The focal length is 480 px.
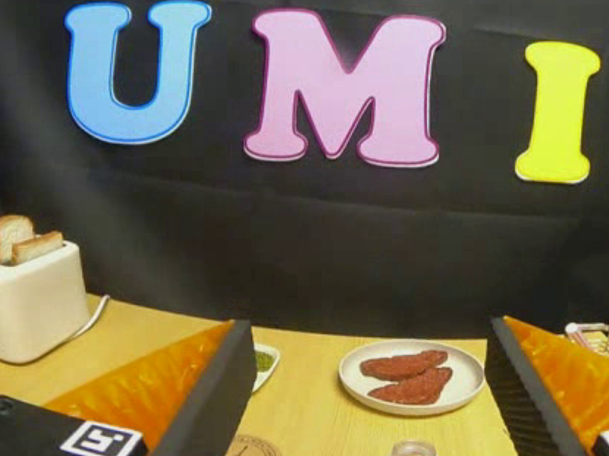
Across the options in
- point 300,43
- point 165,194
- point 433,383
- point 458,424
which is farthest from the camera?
point 165,194

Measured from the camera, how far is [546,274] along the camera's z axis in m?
0.830

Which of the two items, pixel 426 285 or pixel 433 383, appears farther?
pixel 426 285

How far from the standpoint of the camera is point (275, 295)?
90.0 centimetres

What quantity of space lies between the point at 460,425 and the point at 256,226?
0.523 m

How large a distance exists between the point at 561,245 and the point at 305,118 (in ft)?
1.795

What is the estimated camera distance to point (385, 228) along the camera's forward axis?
843 mm

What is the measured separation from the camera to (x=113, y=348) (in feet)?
2.286

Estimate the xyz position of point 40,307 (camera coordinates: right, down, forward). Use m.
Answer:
(-0.378, 0.149, 0.611)

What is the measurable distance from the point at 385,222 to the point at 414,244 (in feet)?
0.231

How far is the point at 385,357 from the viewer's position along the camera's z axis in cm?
69.6

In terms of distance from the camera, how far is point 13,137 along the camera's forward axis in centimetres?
90.7

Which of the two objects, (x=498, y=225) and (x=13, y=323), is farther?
(x=498, y=225)

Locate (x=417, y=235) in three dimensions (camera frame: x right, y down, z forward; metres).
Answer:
(0.198, 0.018, 0.840)

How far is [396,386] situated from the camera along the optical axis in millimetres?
604

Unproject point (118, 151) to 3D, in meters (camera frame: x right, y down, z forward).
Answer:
(-0.365, -0.152, 0.878)

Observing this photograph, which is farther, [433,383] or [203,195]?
[203,195]

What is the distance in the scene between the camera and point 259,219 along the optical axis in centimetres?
86.9

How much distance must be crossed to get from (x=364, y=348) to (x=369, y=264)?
21.3 cm

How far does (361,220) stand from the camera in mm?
845

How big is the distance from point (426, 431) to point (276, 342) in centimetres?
31.5

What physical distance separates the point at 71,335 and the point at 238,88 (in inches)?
22.31

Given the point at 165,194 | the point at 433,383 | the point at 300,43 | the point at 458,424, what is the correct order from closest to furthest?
the point at 458,424, the point at 433,383, the point at 300,43, the point at 165,194
